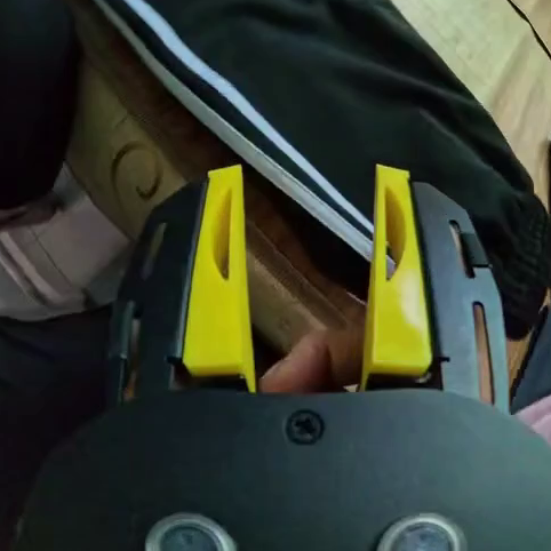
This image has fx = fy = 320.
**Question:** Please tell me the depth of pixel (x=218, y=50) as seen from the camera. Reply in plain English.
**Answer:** As far as I can tell, pixel (x=218, y=50) is 0.270m from the camera.

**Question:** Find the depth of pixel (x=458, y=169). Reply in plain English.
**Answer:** In this image, the depth of pixel (x=458, y=169) is roughly 0.332m.

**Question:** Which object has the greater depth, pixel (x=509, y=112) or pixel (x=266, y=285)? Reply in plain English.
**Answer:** Comparing pixel (x=266, y=285) and pixel (x=509, y=112), the more distant object is pixel (x=509, y=112).

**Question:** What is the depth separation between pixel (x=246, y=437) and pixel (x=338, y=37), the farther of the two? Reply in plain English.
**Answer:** Taking pixel (x=246, y=437) as the reference, pixel (x=338, y=37) is farther away by 0.257m.

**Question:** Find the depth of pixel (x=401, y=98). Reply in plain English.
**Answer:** Pixel (x=401, y=98) has a depth from the camera of 0.327m.

